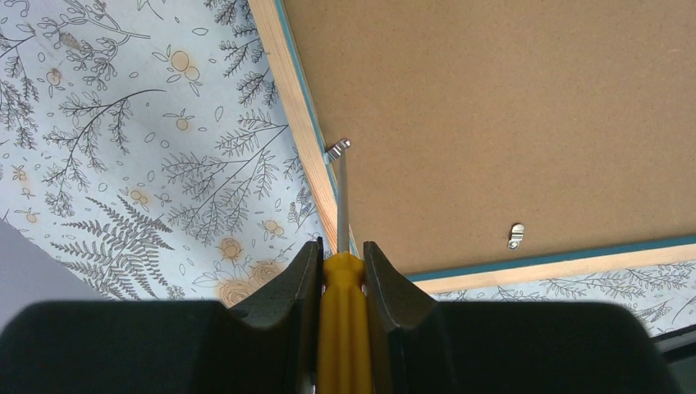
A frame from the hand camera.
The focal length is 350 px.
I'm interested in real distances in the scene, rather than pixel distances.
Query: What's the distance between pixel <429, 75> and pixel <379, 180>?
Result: 7.5 centimetres.
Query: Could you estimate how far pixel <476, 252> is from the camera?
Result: 26.4 centimetres.
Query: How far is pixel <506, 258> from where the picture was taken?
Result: 26.4 centimetres.
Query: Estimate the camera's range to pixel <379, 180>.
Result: 24.4 centimetres.
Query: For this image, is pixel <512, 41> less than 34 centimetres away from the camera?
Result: Yes.
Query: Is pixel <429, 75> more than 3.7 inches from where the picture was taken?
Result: Yes.
